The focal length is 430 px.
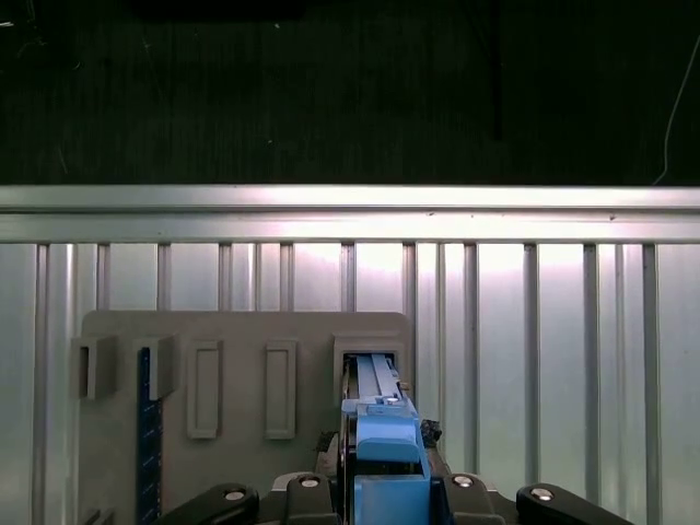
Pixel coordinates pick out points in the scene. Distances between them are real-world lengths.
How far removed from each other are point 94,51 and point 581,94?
1.256m

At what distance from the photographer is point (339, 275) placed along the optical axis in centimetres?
27.9

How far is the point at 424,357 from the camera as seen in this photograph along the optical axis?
27.9cm

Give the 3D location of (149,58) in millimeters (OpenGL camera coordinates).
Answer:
(-516, 536, -1099)

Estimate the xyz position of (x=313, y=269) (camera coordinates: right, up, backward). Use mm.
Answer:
(-24, -1, -279)

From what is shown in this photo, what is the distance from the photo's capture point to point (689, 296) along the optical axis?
0.926 feet

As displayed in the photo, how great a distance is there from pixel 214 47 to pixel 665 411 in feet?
3.898

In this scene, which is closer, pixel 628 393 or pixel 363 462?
pixel 363 462

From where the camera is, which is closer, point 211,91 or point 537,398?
point 537,398

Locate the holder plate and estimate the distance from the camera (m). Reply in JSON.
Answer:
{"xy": [240, 328], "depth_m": 0.268}

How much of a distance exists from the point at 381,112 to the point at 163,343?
969 mm

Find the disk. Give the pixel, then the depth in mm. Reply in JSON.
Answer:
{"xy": [385, 459], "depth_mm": 120}

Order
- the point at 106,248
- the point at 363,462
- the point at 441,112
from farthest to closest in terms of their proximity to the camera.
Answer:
1. the point at 441,112
2. the point at 106,248
3. the point at 363,462

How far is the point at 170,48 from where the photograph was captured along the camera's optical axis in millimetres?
1100

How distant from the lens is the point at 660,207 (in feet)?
0.923

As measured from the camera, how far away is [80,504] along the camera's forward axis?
267 millimetres

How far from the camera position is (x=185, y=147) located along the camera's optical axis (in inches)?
43.19

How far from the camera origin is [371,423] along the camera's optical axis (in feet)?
0.428

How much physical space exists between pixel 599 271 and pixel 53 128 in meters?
1.285
